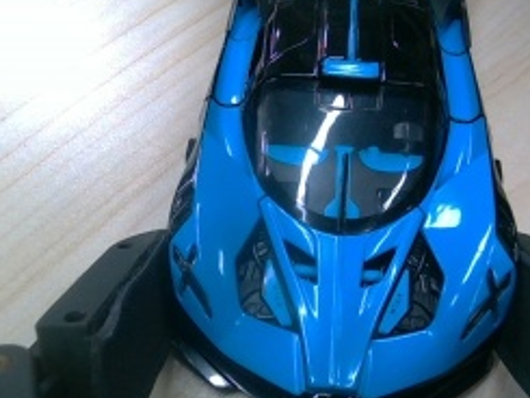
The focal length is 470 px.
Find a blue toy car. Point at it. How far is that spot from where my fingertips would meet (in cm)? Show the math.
Where the fingertips would meet: pixel (323, 263), depth ≈ 11.4 cm
Blue toy car: pixel (342, 226), depth ≈ 8.0 cm
Forward = object depth - fingertip depth = 8.0 - 11.4 = -3.4 cm
Right of the fingertips ≈ 0.0 cm
Down from the fingertips ≈ -0.8 cm
Total distance = √(forward² + right² + down²) = √((-3.4)² + 0.0² + (-0.8)²) = 3.5 cm
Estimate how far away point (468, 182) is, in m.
0.08
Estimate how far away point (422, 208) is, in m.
0.08
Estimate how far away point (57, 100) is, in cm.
14.0
